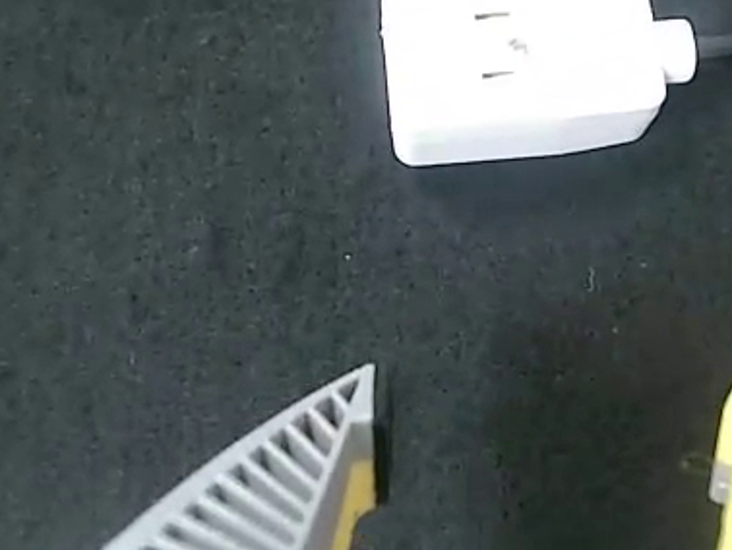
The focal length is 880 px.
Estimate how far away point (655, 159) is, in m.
0.17
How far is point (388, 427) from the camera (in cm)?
16.2
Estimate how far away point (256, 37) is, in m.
0.19
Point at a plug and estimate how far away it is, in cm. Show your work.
Location: (539, 62)
Endpoints: (387, 75), (696, 51)
Apparent size = √((696 - 387)² + (75 - 51)²) = 310 px
Real size ≈ 5.6 cm
Distance = focal length · real size / apparent size = 880 · 5.6 / 310 = 15.9 cm
